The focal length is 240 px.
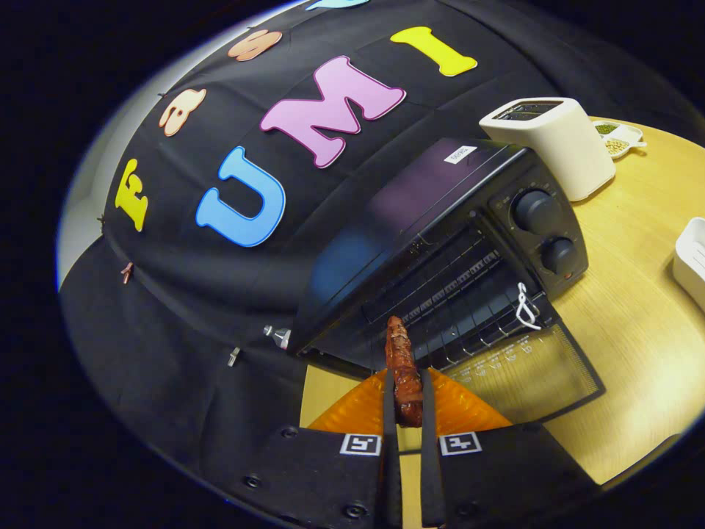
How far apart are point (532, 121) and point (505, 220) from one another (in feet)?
0.67

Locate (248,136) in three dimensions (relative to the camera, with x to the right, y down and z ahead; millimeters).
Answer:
(-354, -452, 600)

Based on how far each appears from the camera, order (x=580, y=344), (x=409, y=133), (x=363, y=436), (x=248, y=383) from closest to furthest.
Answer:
(x=363, y=436) → (x=580, y=344) → (x=409, y=133) → (x=248, y=383)

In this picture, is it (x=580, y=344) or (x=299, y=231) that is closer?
(x=580, y=344)

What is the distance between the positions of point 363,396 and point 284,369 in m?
0.93

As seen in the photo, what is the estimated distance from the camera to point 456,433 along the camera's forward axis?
0.201 ft

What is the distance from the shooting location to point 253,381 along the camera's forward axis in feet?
2.72

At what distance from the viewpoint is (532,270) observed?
0.553 feet

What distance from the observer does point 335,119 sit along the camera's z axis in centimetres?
57.0

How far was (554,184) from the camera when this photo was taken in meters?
0.12

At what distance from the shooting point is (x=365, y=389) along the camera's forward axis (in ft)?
0.37

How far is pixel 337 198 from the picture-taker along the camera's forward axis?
2.278ft

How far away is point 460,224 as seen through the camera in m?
0.15

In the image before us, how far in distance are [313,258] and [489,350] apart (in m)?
0.64

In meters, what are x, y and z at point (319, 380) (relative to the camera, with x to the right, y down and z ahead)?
(-0.108, 0.357, 0.587)

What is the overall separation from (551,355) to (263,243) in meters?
0.82

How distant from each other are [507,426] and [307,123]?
77.7 centimetres

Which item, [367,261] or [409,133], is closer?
[367,261]

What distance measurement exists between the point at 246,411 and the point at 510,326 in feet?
3.42

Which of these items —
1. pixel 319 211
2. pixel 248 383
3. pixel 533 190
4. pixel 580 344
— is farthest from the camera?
pixel 248 383

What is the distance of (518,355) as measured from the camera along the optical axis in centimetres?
20.8

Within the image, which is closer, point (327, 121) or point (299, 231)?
point (327, 121)

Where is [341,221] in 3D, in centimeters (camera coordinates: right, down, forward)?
(-3.8, -15.0, 73.0)
